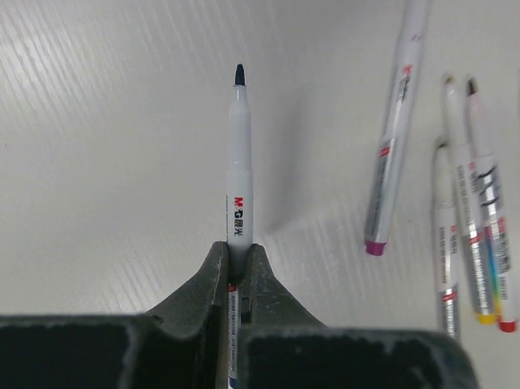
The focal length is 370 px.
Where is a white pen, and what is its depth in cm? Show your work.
Position in the image: (406, 73)
Opposite edges: (387, 113), (411, 117)
Apparent span = √((411 - 387)² + (117 - 113)²) = 24 px
Actual span ≈ 1.1 cm
Distance from the camera = focal length · actual span / apparent span = 370 · 1.1 / 24 = 17.0 cm
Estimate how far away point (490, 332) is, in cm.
20.7
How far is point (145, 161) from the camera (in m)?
0.174
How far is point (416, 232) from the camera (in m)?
0.189
